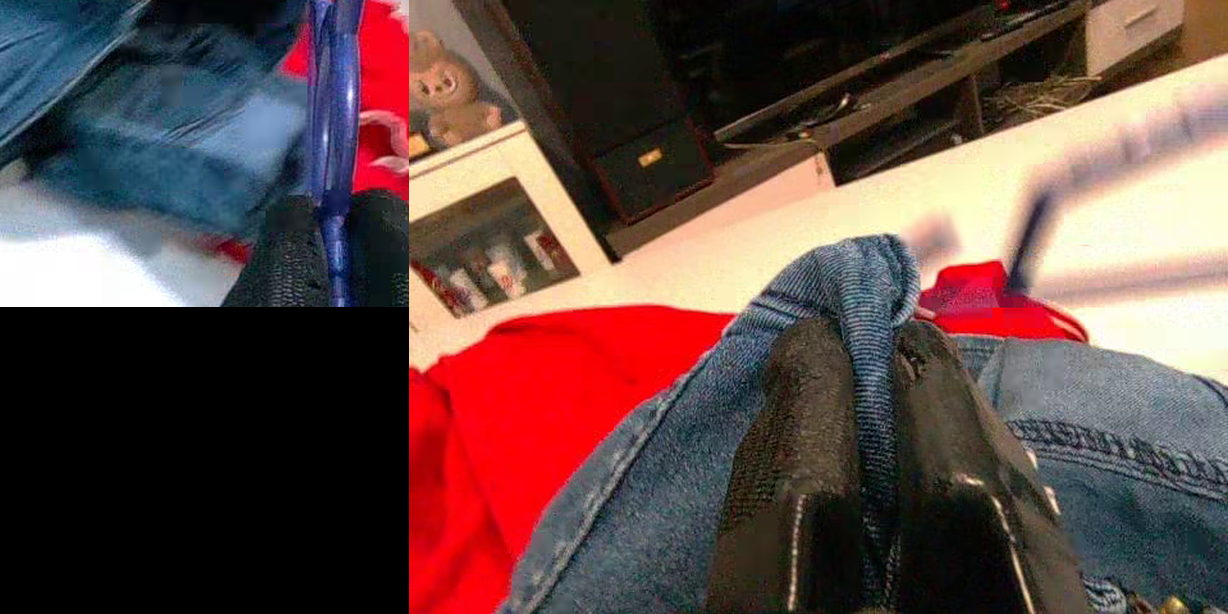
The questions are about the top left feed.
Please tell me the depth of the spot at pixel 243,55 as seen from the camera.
About 28.9 cm.
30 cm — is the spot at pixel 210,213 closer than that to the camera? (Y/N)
Y.
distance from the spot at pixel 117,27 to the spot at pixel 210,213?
About 9.3 cm.
